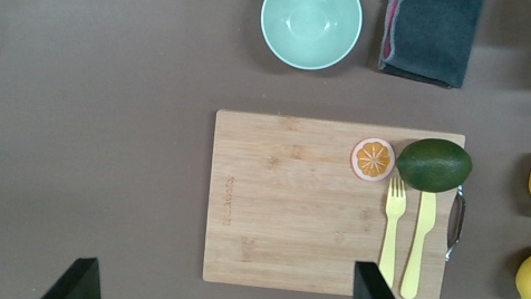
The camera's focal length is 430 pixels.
To pick up the orange slice located at 372,156, how wide is it across?
5.6 cm
Tell me how far it is between the cutting board located at 292,218 and the orange slice located at 372,156.
13.4 cm
